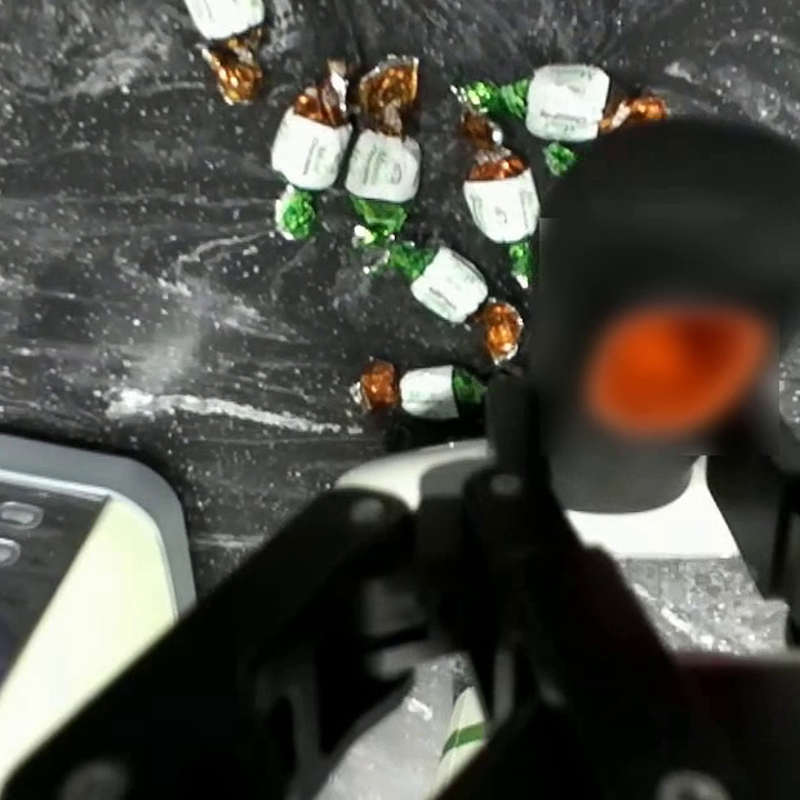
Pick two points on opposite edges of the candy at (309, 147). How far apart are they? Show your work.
True span: about 2.1 cm
Edge pixels: (275, 135), (342, 159)
Span in pixels = sqrt((342 - 275)^2 + (159 - 135)^2) = 71 px
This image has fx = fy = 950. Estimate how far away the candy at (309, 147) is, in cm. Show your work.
Distance = focal length * true span / span in pixels = 950 * 2.1 / 71 = 28.1 cm
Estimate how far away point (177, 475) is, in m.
0.384
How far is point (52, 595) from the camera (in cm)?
31.9
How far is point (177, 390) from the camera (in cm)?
35.7
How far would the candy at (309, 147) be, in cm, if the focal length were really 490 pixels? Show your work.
Distance = focal length * true span / span in pixels = 490 * 2.1 / 71 = 14.5 cm
